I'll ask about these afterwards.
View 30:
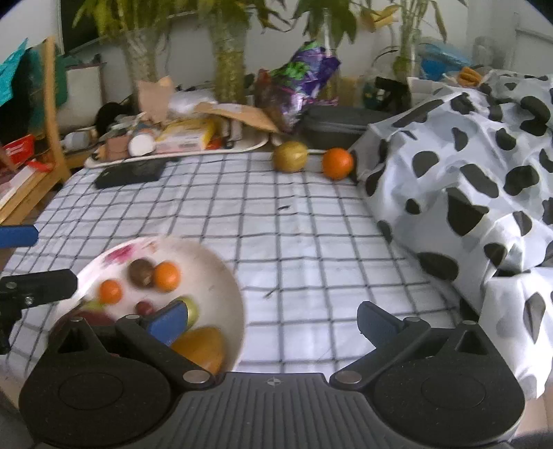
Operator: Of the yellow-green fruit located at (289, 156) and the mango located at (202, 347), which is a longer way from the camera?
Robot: The yellow-green fruit.
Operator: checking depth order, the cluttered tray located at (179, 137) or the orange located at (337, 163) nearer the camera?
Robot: The orange.
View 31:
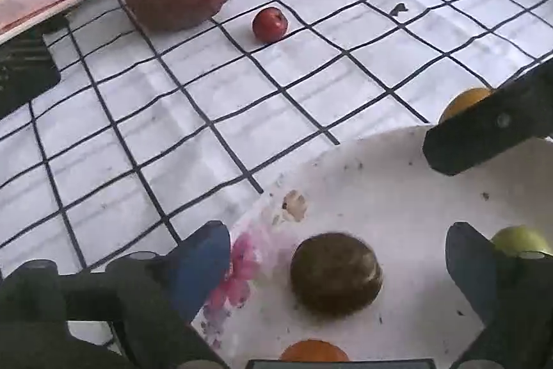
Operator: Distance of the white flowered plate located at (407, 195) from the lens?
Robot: Around 0.20 metres.
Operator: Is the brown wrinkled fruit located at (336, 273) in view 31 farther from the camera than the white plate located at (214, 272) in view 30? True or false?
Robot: False.
